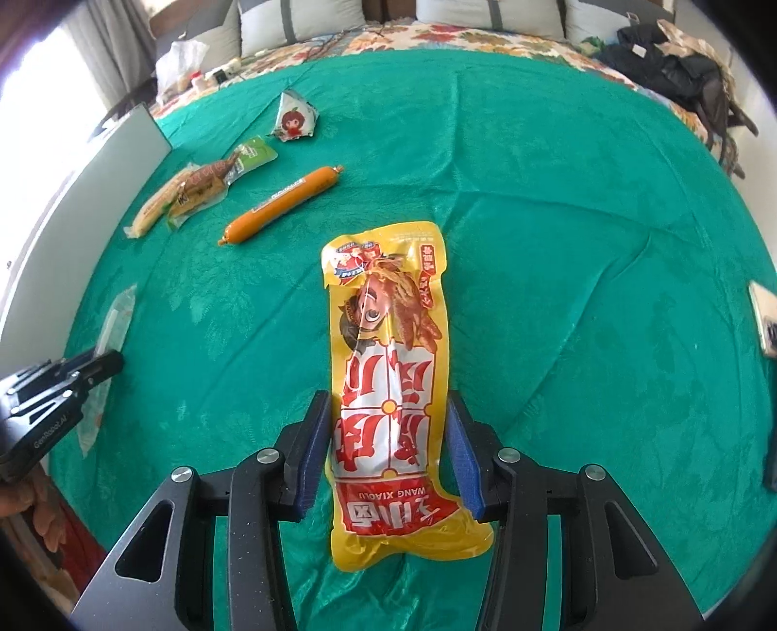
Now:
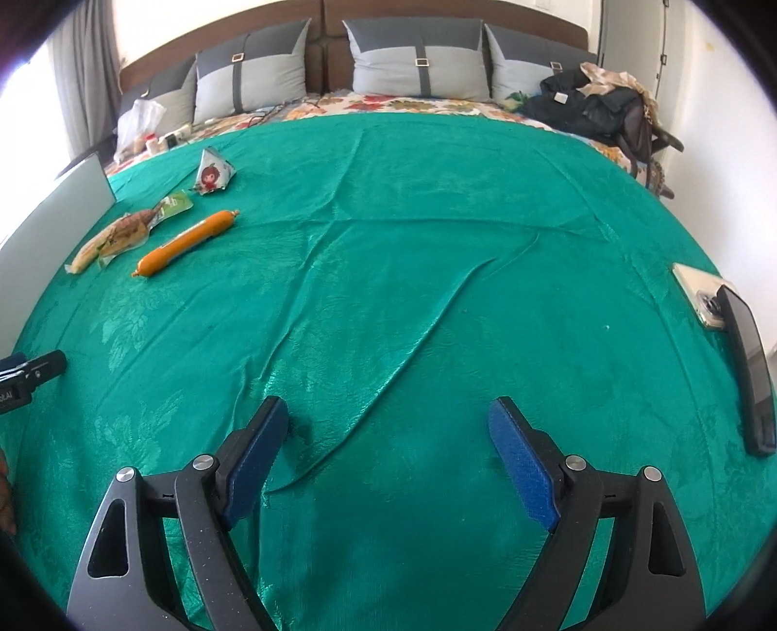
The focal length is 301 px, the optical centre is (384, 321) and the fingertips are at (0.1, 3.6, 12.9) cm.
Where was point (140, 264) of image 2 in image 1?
[228, 229]
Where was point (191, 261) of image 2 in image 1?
[293, 226]
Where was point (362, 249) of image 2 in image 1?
[497, 233]
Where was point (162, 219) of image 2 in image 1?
[242, 172]
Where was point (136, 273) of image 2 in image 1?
[224, 240]
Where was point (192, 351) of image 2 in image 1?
[318, 342]
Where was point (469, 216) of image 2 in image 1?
[592, 203]
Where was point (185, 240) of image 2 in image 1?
[283, 201]
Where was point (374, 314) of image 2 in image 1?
[519, 314]
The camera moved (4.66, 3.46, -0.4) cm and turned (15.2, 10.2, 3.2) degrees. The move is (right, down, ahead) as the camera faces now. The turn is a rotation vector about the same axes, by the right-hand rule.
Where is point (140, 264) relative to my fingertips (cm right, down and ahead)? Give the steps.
Same point in image 1: (228, 229)
Lens distortion: too large to triangulate
Estimated depth ≈ 16.8 cm
Right of the camera ≈ -18.4 cm
Down from the camera ≈ -4.3 cm
From the fingertips = (right, down, depth) - fingertips = (-18.4, -4.3, 16.8) - (0.1, 3.6, 12.9) = (-18.5, -7.9, 3.9) cm
Would the fingertips close on that exact spot? no
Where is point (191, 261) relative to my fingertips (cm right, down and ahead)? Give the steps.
Same point in image 1: (293, 226)
Lens distortion: too large to triangulate
Estimated depth ≈ 18.4 cm
Right of the camera ≈ -14.1 cm
Down from the camera ≈ -4.4 cm
From the fingertips = (right, down, depth) - fingertips = (-14.1, -4.4, 18.4) - (0.1, 3.6, 12.9) = (-14.2, -8.0, 5.5) cm
Would the fingertips close on that exact spot? no
